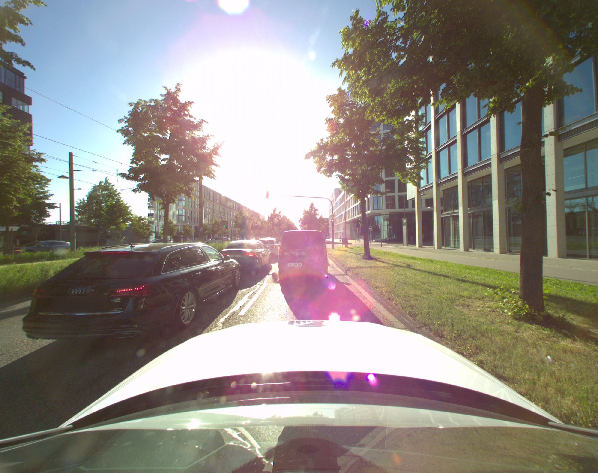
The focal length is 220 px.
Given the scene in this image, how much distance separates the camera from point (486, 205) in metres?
20.1

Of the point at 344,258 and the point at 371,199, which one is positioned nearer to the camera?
the point at 344,258

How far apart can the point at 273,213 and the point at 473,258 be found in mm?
59108

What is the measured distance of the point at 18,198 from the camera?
14.5 meters

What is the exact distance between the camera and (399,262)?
460 inches

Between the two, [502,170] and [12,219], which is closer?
[502,170]

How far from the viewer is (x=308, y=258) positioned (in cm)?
756

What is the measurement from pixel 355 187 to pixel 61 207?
38.8 m

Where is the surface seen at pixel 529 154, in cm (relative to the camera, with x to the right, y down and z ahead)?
(378, -134, 374)

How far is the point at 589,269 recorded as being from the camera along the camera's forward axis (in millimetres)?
9061

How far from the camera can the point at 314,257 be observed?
7.62 m

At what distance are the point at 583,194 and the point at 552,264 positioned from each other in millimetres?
6271

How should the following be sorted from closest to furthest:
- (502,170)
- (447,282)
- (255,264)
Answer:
(447,282) < (255,264) < (502,170)

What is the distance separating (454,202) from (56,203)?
4519 cm

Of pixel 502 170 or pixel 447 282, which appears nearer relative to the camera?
pixel 447 282

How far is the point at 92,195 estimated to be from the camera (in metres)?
32.6

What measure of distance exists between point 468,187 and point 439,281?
1837cm

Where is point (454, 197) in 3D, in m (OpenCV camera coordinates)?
(16.70, -4.09, 24.64)

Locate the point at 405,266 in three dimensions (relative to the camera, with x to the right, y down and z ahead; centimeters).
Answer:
(453, 139, 993)

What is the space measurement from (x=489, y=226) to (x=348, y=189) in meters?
15.1

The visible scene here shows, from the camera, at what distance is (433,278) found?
745 cm

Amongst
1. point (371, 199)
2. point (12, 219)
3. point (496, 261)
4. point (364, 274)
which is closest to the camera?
point (364, 274)

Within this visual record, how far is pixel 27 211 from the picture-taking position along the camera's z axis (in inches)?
917
